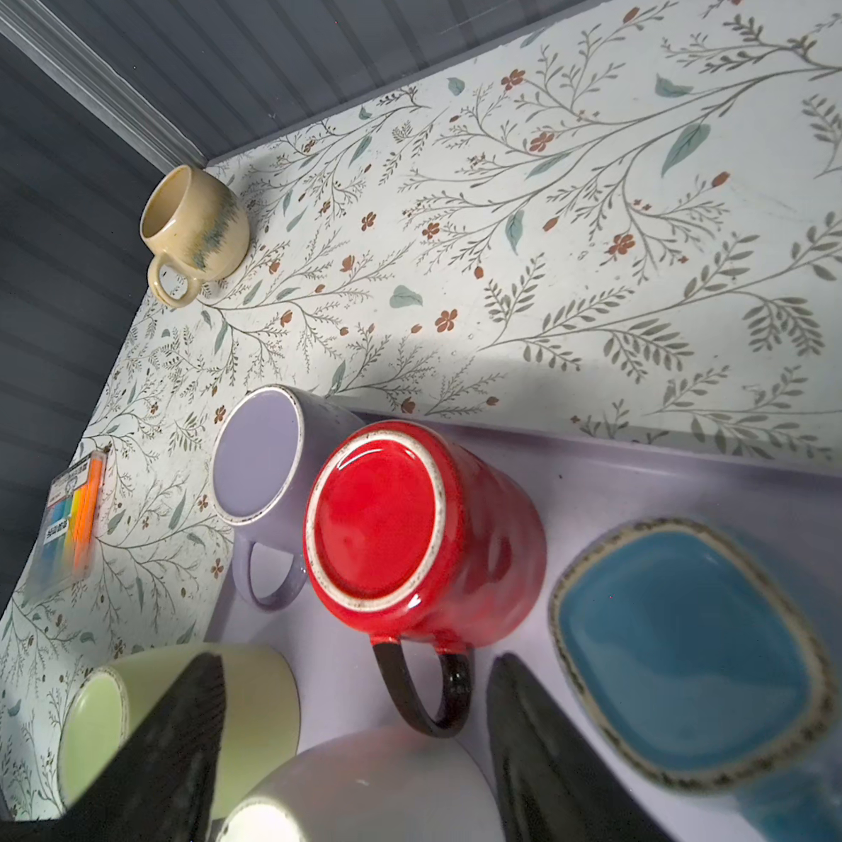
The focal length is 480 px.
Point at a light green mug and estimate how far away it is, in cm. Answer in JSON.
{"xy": [123, 687], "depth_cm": 22.7}
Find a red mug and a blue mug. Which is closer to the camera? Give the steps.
Red mug: at (425, 536), depth ≈ 17.8 cm
Blue mug: at (704, 645), depth ≈ 10.6 cm
Depths: 10.6 < 17.8
Closer: blue mug
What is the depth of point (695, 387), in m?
0.218
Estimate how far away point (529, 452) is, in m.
0.250
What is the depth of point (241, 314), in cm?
48.8
